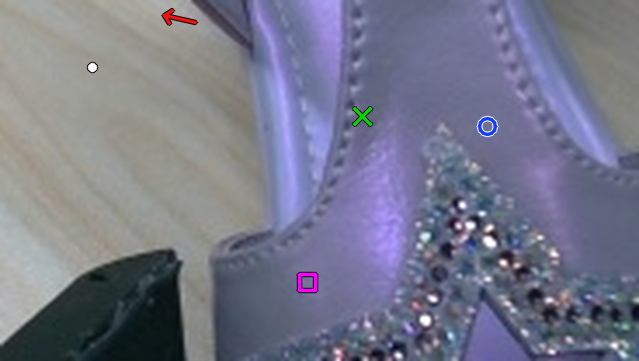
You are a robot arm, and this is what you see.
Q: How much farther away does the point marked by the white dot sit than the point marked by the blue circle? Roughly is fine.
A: 66 mm
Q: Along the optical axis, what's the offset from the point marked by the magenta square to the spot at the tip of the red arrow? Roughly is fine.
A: 75 mm
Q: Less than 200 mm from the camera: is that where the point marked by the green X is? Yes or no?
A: Yes
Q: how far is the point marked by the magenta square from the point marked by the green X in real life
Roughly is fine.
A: 19 mm
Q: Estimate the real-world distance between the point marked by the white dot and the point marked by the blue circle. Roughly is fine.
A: 92 mm
